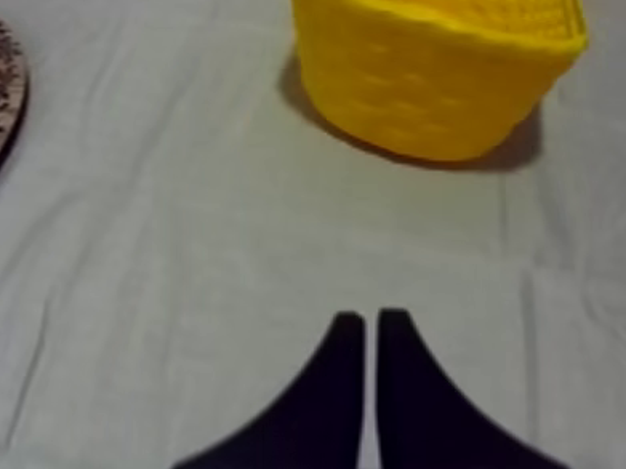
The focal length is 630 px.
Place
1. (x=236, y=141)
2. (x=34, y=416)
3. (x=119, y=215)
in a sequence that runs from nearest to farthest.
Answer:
(x=34, y=416)
(x=119, y=215)
(x=236, y=141)

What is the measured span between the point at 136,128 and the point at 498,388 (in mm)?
257

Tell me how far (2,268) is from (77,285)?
1.77 inches

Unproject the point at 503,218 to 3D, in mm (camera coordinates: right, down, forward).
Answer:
(114, -9, 362)

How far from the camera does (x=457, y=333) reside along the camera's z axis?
0.31 m

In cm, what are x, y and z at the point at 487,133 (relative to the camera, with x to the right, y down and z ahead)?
(10.3, -6.0, 35.8)

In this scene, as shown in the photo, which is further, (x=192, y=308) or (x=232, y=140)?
(x=232, y=140)

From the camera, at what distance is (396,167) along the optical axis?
37.9 cm

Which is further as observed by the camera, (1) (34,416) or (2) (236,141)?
(2) (236,141)

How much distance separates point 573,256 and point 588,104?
169mm

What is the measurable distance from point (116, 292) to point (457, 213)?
197 millimetres

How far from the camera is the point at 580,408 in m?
0.28

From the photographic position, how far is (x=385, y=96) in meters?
0.34

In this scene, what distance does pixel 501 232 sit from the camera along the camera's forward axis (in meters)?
0.35

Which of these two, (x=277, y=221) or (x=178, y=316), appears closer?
(x=178, y=316)

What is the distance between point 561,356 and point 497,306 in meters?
0.04

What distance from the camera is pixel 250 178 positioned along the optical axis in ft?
1.17

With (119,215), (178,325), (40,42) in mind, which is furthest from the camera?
(40,42)

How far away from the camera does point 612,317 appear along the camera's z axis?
1.061 ft

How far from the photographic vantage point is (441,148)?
367 millimetres

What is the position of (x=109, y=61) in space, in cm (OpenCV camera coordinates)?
(-14.5, -11.9, 41.1)

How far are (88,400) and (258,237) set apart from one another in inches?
4.91

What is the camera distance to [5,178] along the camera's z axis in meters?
0.33
